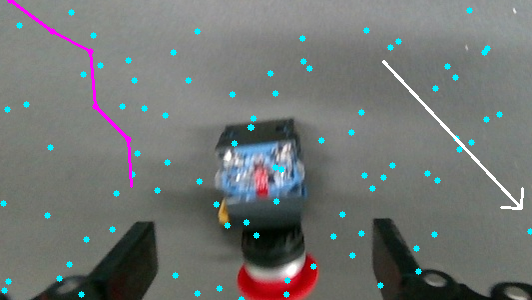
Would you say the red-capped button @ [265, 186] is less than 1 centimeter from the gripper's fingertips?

Nope.

